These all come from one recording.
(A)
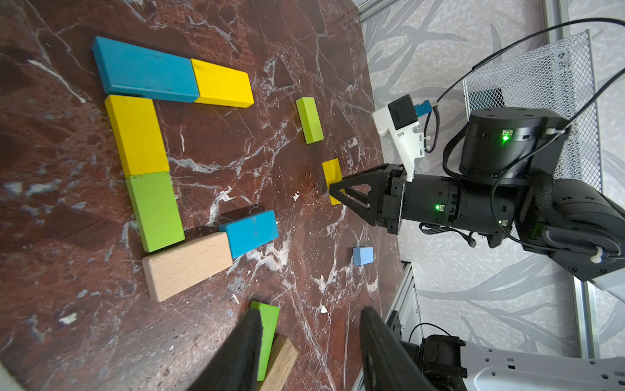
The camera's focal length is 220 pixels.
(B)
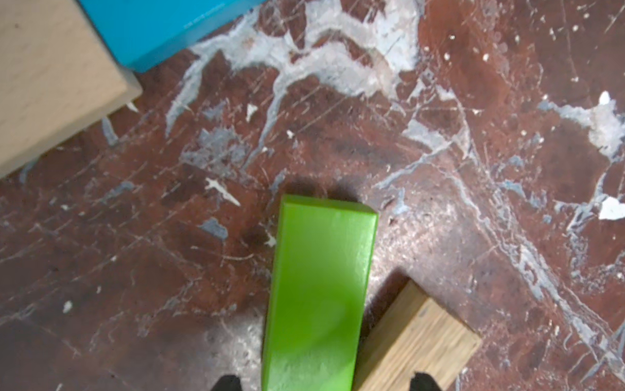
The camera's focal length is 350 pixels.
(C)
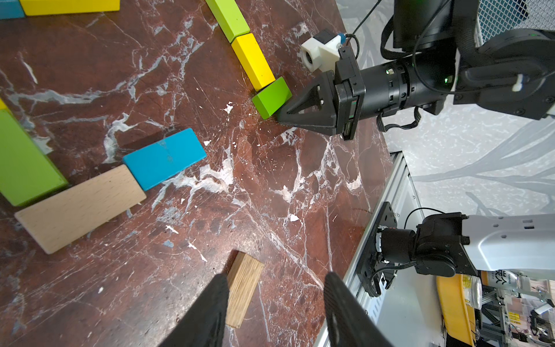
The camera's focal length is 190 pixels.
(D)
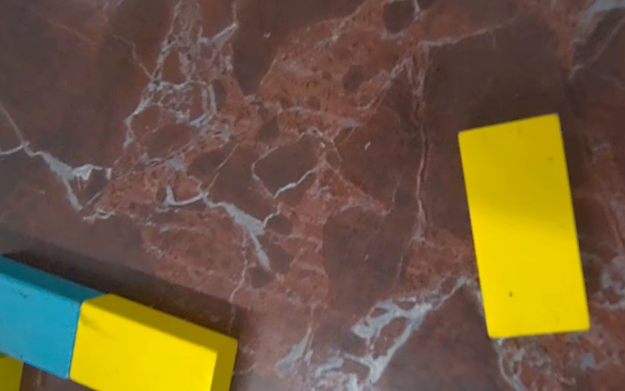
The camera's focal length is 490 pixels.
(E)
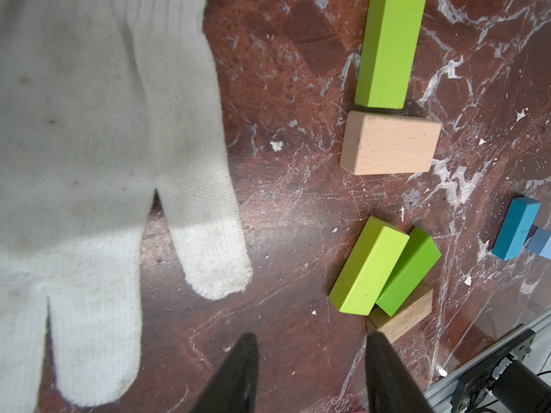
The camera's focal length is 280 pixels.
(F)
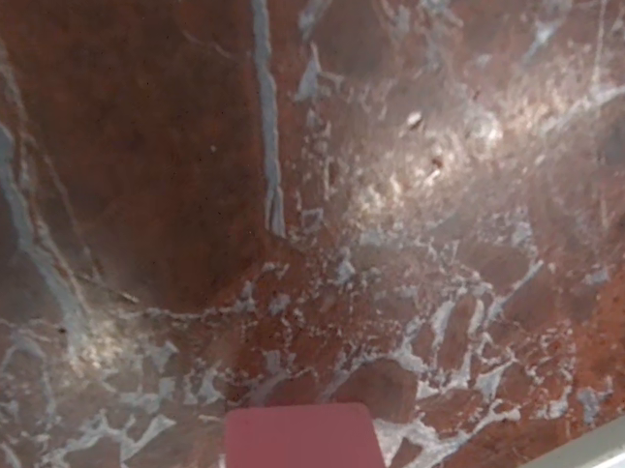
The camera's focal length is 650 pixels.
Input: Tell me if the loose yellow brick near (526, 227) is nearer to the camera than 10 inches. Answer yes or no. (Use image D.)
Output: yes
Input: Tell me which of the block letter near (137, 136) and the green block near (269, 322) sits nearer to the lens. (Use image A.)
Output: the block letter
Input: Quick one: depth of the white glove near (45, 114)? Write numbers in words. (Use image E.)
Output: four inches
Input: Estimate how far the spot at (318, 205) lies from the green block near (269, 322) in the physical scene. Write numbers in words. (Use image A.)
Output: seven inches
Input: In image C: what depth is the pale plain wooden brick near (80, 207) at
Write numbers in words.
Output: five inches
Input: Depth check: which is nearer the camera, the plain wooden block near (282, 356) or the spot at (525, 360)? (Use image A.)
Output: the plain wooden block near (282, 356)
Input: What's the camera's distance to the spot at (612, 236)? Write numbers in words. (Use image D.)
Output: six inches
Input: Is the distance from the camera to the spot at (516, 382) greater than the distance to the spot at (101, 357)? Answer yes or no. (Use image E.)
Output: yes
